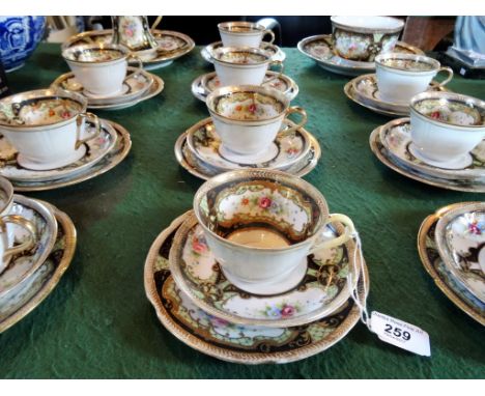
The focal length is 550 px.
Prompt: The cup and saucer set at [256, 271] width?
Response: about 16.2 cm

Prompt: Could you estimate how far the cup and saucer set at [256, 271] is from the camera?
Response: about 39.3 cm

